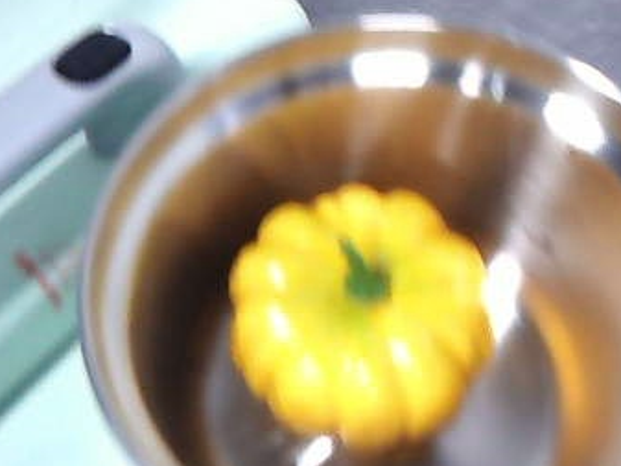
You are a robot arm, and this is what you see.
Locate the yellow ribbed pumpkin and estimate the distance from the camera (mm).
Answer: <362, 314>, 230 mm
